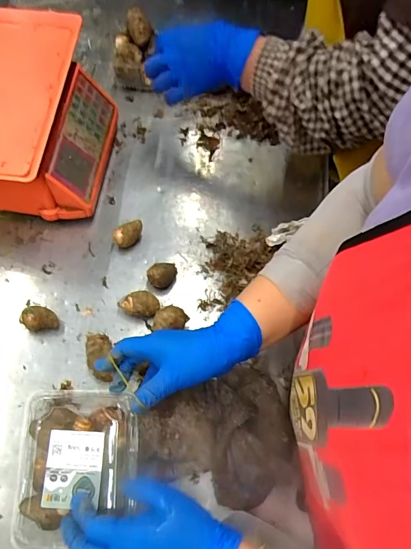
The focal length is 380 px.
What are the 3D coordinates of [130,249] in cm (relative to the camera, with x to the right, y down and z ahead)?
(-11.8, -3.3, 59.1)

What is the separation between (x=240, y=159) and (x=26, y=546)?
2.075 ft

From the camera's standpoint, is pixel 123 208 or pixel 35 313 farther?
pixel 123 208

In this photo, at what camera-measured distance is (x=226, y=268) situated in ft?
1.912

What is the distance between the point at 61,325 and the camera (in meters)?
0.523

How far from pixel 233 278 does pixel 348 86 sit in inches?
9.96

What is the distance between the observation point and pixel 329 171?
27.25 inches

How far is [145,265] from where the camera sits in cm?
57.8

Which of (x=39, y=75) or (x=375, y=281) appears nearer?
(x=375, y=281)

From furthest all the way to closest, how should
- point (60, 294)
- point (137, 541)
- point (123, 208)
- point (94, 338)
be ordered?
point (123, 208)
point (60, 294)
point (94, 338)
point (137, 541)

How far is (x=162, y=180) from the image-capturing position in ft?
2.139

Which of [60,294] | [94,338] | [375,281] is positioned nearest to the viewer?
[375,281]

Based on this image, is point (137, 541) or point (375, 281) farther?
point (137, 541)

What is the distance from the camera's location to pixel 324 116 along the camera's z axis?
0.519m

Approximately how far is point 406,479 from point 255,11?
3.194ft

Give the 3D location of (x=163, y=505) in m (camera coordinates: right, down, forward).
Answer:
(-0.037, 0.206, 0.307)

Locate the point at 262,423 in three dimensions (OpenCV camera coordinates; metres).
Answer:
(0.069, 0.184, 0.452)

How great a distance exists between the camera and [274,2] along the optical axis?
0.924 metres

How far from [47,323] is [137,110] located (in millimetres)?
428

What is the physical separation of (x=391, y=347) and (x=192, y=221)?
1.437ft

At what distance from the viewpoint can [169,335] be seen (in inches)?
15.39

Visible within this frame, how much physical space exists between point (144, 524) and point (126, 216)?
17.60 inches

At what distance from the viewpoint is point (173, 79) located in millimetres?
604
